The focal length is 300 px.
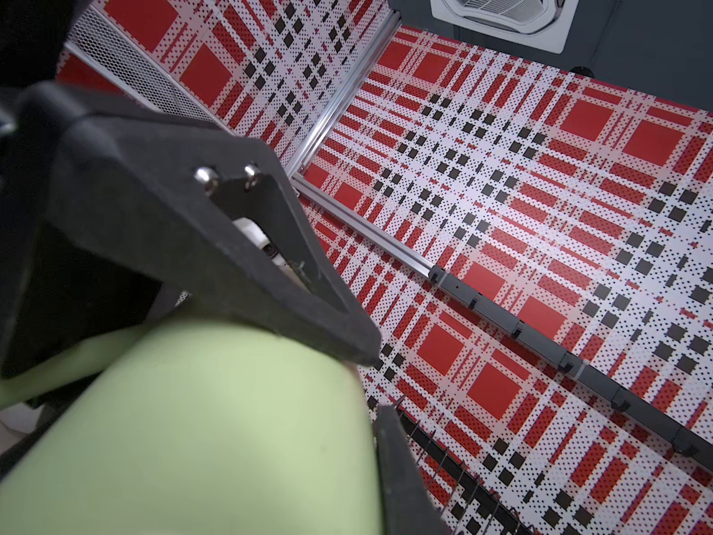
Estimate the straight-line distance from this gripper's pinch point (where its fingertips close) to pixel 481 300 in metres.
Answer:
0.509

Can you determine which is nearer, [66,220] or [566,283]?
[66,220]

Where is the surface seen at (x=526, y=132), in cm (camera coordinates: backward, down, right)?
(-61.7, -26.4, 35.5)

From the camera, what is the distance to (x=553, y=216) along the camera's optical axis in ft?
1.864

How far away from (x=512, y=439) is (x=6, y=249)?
2.141 feet

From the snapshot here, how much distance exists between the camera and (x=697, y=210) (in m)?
0.490

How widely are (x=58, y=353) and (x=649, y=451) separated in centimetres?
70.0

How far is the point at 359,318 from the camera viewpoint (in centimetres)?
9.9

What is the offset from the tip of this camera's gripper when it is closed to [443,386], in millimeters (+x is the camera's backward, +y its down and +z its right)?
(-494, 168, 169)

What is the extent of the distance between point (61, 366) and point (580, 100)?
2.649 feet

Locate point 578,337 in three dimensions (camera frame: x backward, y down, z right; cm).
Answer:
(-51.9, 11.4, 38.7)

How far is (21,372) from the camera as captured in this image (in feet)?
0.279

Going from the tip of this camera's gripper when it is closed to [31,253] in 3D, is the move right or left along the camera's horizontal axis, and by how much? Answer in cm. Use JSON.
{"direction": "left", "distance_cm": 7.2}

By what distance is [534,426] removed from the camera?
52.4 cm

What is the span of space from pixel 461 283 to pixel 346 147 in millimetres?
442

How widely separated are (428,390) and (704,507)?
407 mm

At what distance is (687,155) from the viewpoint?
508 millimetres

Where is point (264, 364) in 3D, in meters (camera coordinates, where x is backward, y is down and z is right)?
(-0.066, 0.020, -0.020)

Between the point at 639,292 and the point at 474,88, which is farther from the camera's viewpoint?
the point at 474,88

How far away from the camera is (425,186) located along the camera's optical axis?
2.217ft

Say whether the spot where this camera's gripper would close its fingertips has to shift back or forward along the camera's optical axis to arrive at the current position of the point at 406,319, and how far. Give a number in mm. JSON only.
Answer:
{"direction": "forward", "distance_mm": 541}

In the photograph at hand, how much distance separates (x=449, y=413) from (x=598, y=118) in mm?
606

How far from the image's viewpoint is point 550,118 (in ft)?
1.980

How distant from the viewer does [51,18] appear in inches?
3.86

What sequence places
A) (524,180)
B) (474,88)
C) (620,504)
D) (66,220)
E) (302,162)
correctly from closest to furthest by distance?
(66,220) → (620,504) → (524,180) → (474,88) → (302,162)

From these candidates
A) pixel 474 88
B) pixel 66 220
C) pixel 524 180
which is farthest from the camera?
pixel 474 88
